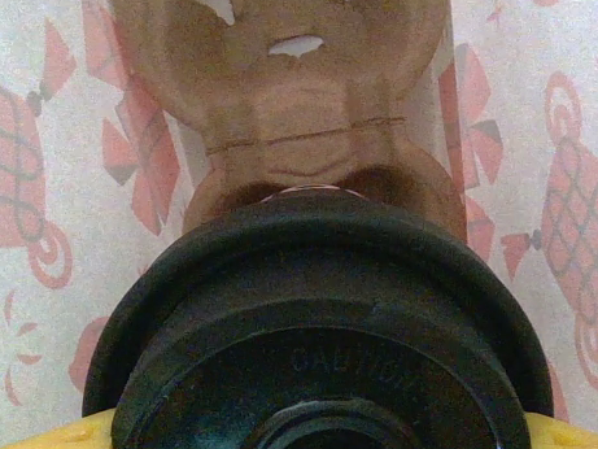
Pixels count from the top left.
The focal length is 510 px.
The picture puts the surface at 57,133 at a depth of 132 millimetres.
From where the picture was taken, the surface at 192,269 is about 85 millimetres away.
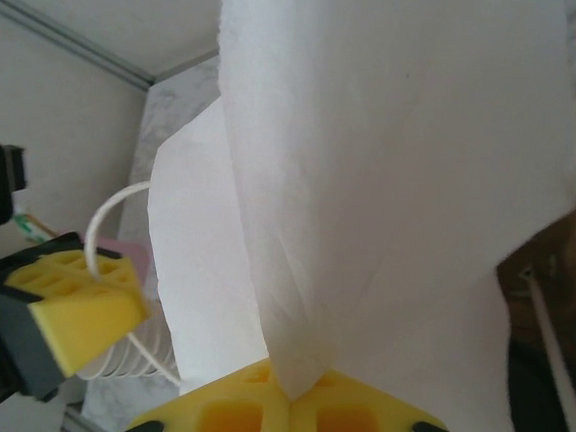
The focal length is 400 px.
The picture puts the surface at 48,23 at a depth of 781 millimetres.
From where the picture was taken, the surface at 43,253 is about 199 millimetres away.
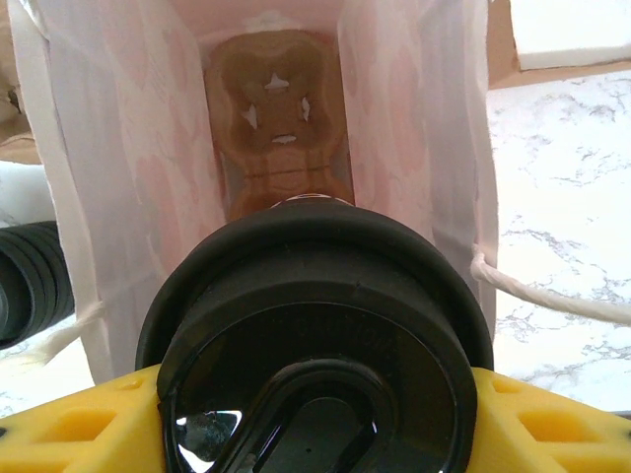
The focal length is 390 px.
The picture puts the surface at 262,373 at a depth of 76 millimetres.
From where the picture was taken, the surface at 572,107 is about 360 millimetres away.
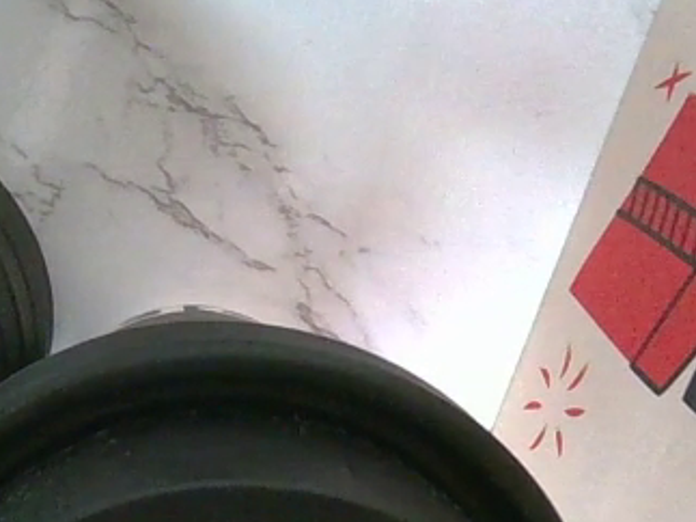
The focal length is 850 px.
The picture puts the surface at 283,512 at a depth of 72 millimetres.
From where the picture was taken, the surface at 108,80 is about 182 millimetres away.
